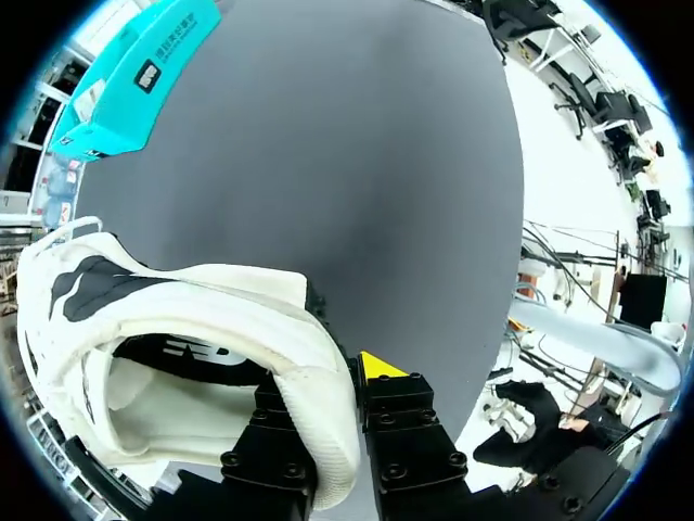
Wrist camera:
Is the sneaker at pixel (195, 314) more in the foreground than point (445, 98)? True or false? True
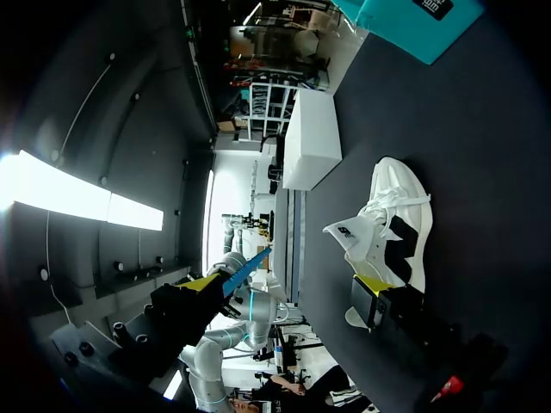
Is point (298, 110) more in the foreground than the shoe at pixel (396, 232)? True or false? False
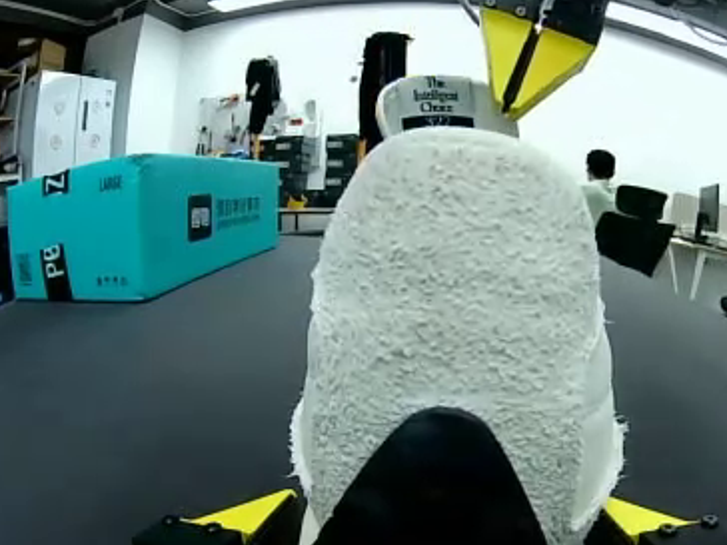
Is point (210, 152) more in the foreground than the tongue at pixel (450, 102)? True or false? False
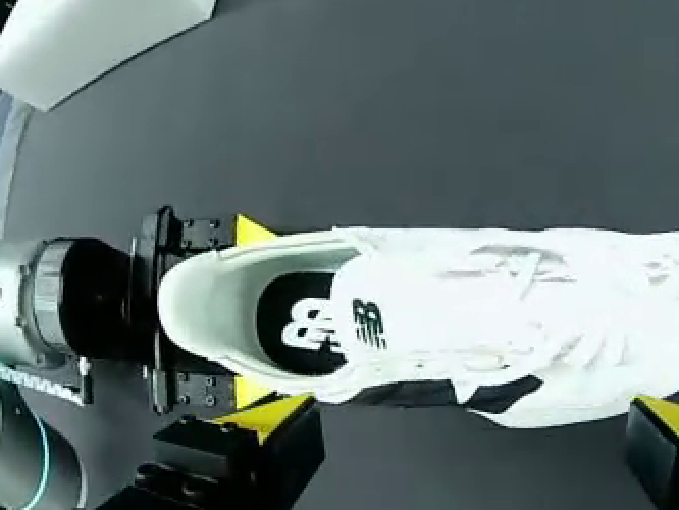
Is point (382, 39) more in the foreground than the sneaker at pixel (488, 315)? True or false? False
